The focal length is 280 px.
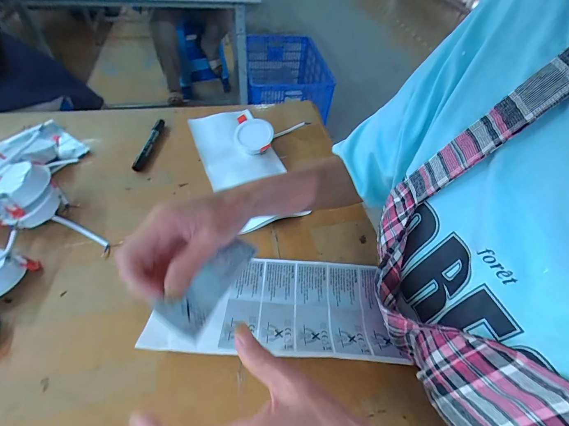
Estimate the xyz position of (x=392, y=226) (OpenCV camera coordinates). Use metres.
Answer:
(0.100, 0.013, 0.260)

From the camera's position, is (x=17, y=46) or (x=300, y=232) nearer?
(x=300, y=232)

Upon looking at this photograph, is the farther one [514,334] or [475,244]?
[475,244]

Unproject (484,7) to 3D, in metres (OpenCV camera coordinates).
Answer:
(0.144, -0.147, 0.202)

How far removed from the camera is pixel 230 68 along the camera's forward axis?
2388 millimetres

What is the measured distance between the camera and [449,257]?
221 mm

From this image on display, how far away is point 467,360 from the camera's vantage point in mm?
187

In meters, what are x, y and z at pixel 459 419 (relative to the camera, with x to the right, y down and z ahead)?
(0.123, 0.145, 0.198)

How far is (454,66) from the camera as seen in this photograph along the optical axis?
21.7 centimetres

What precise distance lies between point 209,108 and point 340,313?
0.506 metres

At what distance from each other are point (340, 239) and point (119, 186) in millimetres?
364

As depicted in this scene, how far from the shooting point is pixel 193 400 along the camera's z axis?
0.946 feet

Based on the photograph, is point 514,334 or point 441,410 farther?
point 441,410

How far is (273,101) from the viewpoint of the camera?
165.2cm

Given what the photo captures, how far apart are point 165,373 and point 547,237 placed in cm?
34.4

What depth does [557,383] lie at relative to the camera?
0.479 feet

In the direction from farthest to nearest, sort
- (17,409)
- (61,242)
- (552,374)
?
(61,242) → (17,409) → (552,374)

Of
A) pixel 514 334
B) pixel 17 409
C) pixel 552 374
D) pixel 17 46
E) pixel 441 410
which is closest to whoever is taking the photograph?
pixel 552 374

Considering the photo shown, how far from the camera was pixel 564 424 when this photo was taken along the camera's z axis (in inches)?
5.63

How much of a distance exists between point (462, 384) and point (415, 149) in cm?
19.2

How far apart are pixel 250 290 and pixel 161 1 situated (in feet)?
4.388

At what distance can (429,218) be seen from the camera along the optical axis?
0.232m

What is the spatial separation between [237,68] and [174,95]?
1.537 ft
